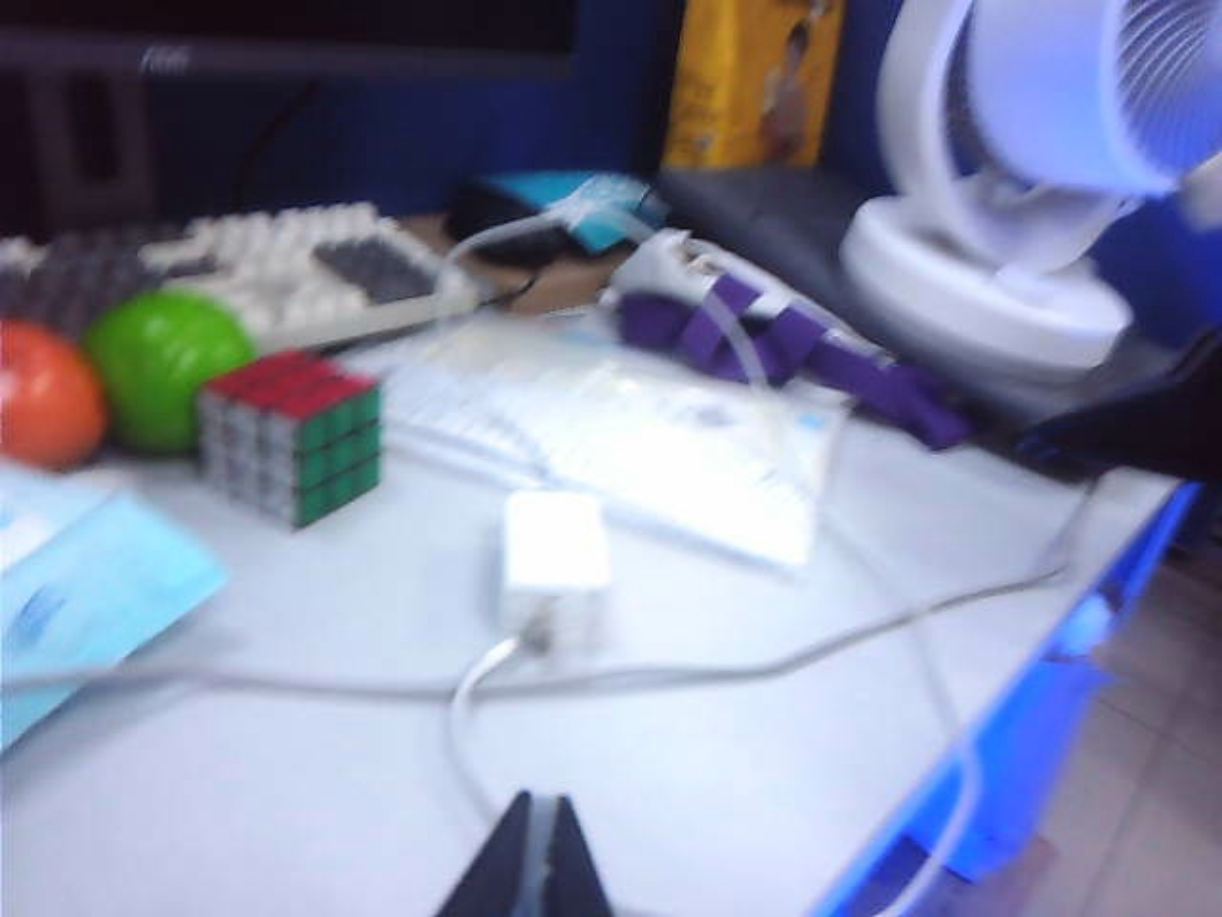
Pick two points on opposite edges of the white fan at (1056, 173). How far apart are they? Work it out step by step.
True span ≈ 17.5 cm
Edges: (883, 135), (1157, 196)
Span in pixels = √((1157 - 883)² + (196 - 135)²) = 281 px
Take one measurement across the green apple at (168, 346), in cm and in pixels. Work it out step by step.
True span ≈ 7.4 cm
Edges: (114, 427), (203, 296)
Span in pixels = √((203 - 114)² + (427 - 296)²) = 158 px
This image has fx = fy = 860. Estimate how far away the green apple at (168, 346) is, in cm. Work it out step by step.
Depth = focal length · true span / span in pixels = 860 · 7.4 / 158 = 40.3 cm
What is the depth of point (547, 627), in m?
0.358
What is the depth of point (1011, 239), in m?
0.619
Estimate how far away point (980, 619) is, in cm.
42.4
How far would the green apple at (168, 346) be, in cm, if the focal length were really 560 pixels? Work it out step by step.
Depth = focal length · true span / span in pixels = 560 · 7.4 / 158 = 26.2 cm
